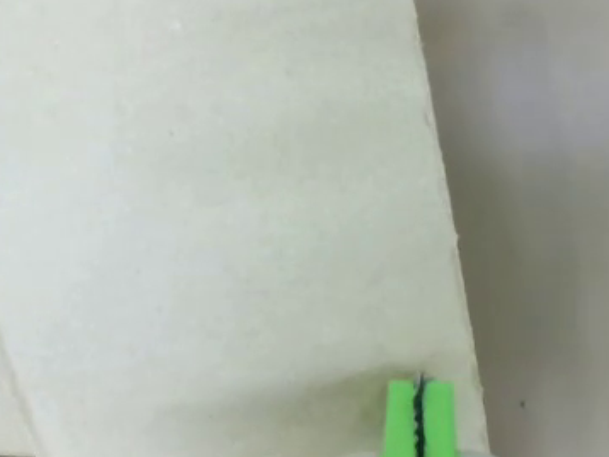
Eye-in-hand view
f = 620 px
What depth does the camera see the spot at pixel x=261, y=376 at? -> 5.5 inches
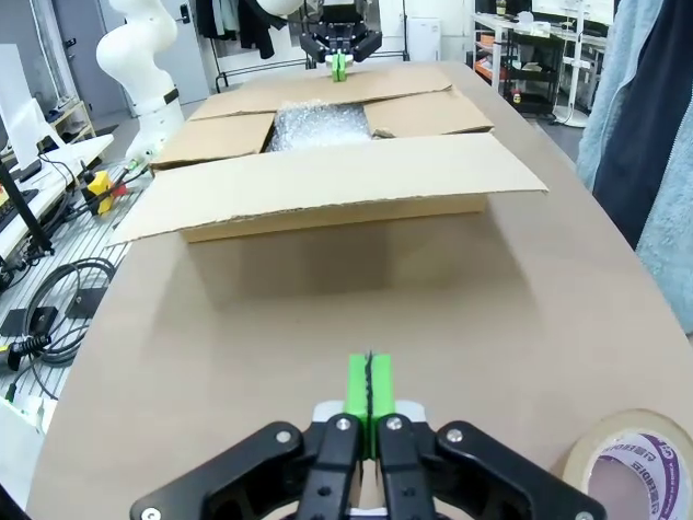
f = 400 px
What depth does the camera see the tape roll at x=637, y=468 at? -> 7.5 inches
